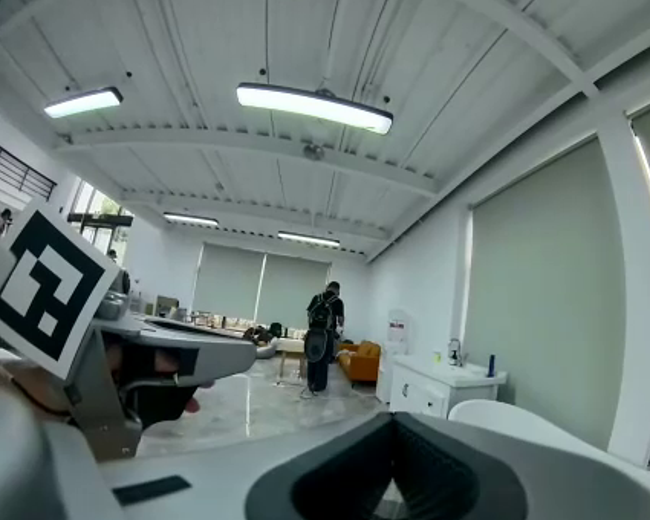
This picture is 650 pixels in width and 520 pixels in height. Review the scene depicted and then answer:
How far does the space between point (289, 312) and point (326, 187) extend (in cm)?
333.1

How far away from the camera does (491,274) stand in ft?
5.757

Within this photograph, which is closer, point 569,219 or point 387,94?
point 569,219

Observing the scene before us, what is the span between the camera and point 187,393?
153mm

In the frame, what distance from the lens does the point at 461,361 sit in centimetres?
163.8

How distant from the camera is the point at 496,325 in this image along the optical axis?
60.55 inches

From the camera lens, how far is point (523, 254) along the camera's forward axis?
1412 millimetres

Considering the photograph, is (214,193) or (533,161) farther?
(214,193)

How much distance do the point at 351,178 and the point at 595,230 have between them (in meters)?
2.675

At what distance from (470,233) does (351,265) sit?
3.745 meters

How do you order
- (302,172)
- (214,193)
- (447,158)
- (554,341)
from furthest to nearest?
(214,193)
(302,172)
(447,158)
(554,341)

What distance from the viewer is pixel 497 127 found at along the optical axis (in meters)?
1.529

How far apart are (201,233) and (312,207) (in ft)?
11.137

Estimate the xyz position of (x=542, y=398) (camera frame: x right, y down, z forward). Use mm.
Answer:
(1376, 883, 900)

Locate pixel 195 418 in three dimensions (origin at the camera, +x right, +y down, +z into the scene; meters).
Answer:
(-1.307, 1.377, 1.847)

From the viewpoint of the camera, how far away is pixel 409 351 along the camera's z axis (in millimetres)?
2821

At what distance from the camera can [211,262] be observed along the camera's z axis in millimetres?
5724

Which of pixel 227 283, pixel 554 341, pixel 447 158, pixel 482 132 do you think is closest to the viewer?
pixel 554 341

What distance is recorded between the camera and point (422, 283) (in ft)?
9.314

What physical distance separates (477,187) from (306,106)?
5.661ft

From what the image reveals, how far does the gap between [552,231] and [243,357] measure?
6.413ft

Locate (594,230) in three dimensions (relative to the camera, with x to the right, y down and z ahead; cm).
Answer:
(158.8, -28.0, 82.9)

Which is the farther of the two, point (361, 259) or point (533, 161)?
point (361, 259)
